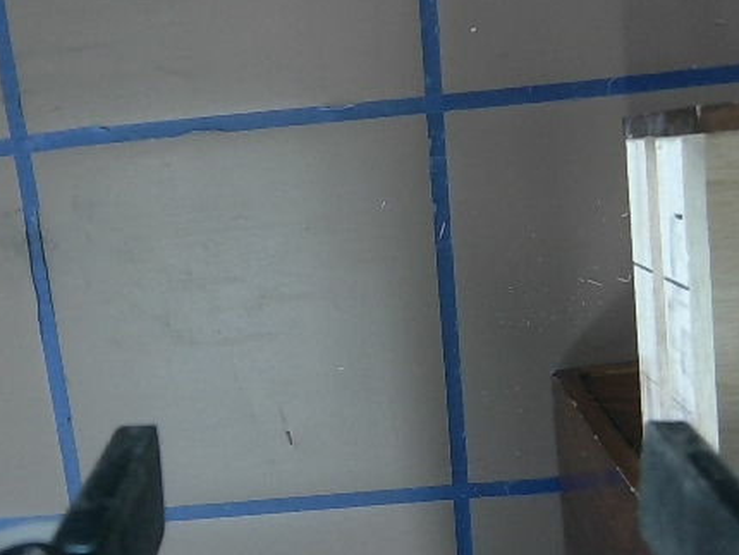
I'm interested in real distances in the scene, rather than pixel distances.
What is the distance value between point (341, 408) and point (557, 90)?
22.5 cm

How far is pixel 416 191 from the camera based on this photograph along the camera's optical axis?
46.2cm

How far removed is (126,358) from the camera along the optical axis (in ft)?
1.584

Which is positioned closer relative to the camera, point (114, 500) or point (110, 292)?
point (114, 500)

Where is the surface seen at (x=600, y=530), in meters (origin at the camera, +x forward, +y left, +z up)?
(0.416, -0.116, -0.127)

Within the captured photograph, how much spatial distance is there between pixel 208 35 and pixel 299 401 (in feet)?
0.726

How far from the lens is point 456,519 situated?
20.00 inches

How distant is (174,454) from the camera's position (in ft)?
1.630

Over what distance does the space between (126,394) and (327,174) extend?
182mm

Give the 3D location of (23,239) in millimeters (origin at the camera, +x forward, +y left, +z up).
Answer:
(466, 204, 22)

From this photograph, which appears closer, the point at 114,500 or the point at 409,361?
the point at 114,500

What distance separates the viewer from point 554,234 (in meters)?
0.468

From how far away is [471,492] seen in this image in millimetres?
504

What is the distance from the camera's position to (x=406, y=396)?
0.489m

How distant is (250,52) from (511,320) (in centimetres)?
21.7

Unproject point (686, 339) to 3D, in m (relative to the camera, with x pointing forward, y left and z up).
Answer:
(0.304, -0.118, -0.023)

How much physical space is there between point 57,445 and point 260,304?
0.511 feet

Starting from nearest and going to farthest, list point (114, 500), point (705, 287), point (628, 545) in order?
point (114, 500) → point (705, 287) → point (628, 545)

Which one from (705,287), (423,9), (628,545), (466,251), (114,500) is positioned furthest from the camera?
(466,251)

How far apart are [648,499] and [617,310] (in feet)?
1.145

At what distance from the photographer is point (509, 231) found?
1.535ft

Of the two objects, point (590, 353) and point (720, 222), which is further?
point (590, 353)

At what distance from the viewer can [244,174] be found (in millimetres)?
459
